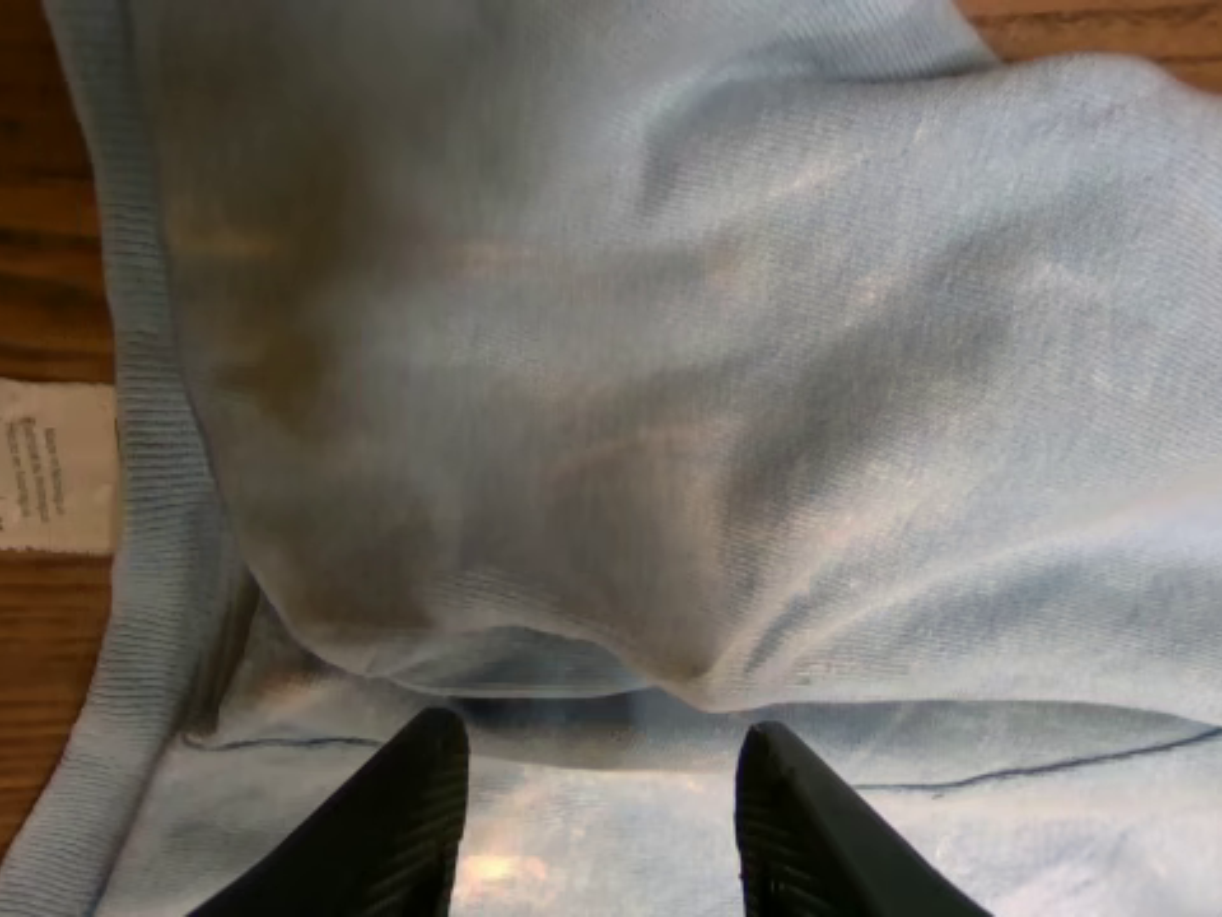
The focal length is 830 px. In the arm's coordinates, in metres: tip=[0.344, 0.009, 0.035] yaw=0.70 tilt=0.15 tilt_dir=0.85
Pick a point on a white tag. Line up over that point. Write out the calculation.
White tag: at (21, 431)
Going straight down, the gripper lands at: (569, 580)
Offset right in the picture ≈ -0.076 m
Offset up in the picture ≈ 0.025 m
Picture right, in the arm's axes = (cos(yaw), sin(yaw)) = (cos(0.70), sin(0.70)) = (0.765, 0.644)
Picture up, in the arm's axes = (-sin(yaw), cos(yaw)) = (-0.644, 0.765)
Move = offset right × picture right + offset up × picture up = -0.076 × (0.765, 0.644) + 0.025 × (-0.644, 0.765) = (-0.074, -0.030) m
Target = tip + move = (0.344, 0.009) + (-0.074, -0.030) = (0.270, -0.021) m
Distance to move = √((-0.074)² + (-0.030)²) = 0.080 m
Lined up already (within 0.02 m)? 0.080 ≥ 0.02, so no
